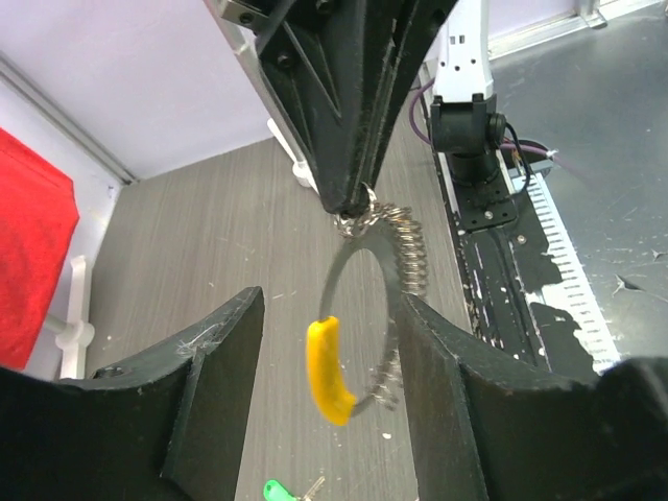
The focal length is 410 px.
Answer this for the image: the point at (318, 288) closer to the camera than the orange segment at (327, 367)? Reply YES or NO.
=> NO.
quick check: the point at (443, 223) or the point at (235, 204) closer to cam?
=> point at (443, 223)
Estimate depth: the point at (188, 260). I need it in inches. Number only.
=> 28.9
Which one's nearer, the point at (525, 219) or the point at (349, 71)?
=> point at (349, 71)
